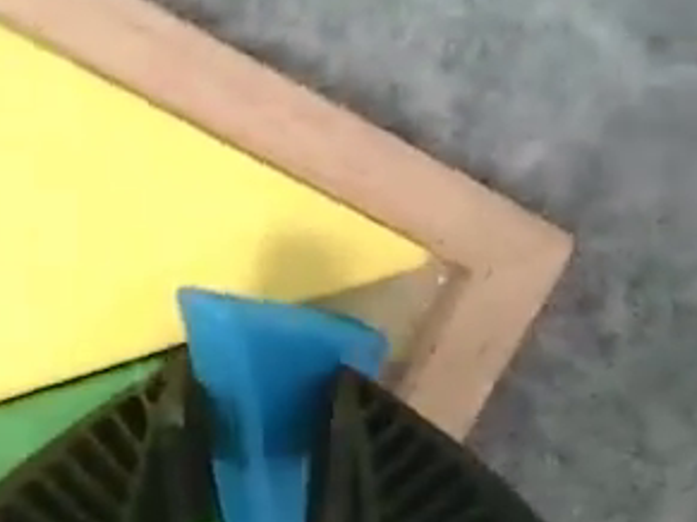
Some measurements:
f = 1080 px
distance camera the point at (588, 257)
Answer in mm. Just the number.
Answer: 136
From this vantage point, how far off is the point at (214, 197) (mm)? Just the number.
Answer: 122
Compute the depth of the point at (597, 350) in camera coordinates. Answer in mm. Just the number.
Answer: 139
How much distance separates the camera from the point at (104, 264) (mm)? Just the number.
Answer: 123
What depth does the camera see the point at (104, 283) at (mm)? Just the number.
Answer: 123
